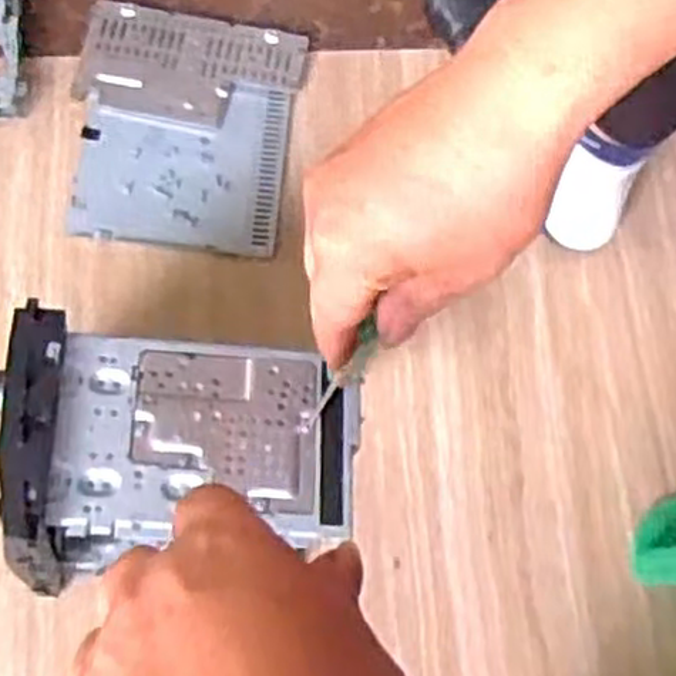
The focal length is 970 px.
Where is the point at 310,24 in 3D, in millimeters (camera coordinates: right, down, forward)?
(-22, -259, 787)

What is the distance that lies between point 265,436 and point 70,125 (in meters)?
0.367

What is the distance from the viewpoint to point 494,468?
69.4 centimetres

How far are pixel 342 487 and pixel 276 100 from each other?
0.375 m

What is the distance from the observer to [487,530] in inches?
26.69

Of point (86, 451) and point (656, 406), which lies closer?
point (86, 451)

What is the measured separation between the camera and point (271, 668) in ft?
0.688

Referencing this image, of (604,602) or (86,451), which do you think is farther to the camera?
(604,602)

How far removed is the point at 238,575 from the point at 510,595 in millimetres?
466

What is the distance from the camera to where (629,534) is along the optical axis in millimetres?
692

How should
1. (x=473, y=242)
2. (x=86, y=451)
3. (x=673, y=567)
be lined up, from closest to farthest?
1. (x=473, y=242)
2. (x=86, y=451)
3. (x=673, y=567)

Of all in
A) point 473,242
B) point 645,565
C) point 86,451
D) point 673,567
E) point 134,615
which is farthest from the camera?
point 645,565

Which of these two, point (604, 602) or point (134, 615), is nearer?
point (134, 615)

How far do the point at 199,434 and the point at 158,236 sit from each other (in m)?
0.269

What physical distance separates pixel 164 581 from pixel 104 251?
499 millimetres

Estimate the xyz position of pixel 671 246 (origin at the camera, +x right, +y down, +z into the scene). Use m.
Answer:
(0.259, -0.072, 0.780)

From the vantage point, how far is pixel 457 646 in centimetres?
65.2

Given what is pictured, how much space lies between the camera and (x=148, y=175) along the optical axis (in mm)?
734

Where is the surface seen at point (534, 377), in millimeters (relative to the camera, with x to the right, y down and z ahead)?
(141, 28, 722)

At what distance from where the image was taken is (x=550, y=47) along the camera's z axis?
305mm

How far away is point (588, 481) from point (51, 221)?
43.0 cm

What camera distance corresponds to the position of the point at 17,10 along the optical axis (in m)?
0.750

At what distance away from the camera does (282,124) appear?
0.758 metres
